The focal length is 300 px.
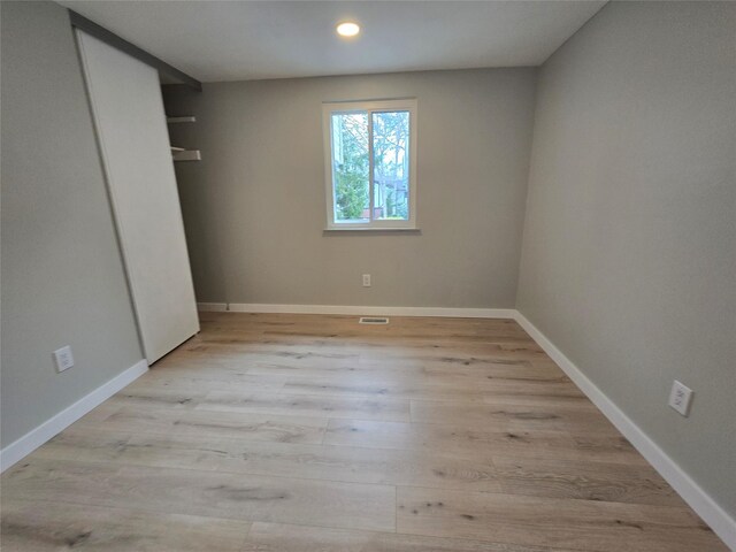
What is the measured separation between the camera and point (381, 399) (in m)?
1.81

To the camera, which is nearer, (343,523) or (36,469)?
(343,523)

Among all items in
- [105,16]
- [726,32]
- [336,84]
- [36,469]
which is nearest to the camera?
[726,32]

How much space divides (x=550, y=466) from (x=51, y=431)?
97.7 inches

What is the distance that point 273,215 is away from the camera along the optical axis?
9.84ft

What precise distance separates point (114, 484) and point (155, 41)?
261 cm

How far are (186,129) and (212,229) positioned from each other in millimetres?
956

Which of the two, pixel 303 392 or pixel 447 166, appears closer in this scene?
pixel 303 392

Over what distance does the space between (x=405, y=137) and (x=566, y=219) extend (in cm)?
151

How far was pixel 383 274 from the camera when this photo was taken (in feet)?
10.0

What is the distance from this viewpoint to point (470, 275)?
2955 millimetres

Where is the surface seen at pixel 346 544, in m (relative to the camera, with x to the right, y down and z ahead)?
(-0.07, 0.94, 1.05)

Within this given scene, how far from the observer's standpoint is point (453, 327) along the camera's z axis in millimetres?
2828

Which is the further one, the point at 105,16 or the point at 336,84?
the point at 336,84

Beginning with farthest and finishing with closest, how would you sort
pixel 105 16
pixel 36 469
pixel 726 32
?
pixel 105 16, pixel 36 469, pixel 726 32

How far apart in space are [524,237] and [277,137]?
2482 mm

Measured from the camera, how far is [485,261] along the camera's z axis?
2.91 meters

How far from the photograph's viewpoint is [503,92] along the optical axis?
8.36 ft

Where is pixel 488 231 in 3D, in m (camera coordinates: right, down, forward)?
(1.14, -0.42, 2.84)

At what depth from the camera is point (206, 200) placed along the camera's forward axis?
3002 mm

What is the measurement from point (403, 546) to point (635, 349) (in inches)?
55.2

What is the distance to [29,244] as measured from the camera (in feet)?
4.83

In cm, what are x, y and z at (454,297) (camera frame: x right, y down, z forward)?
(88, 22, 303)
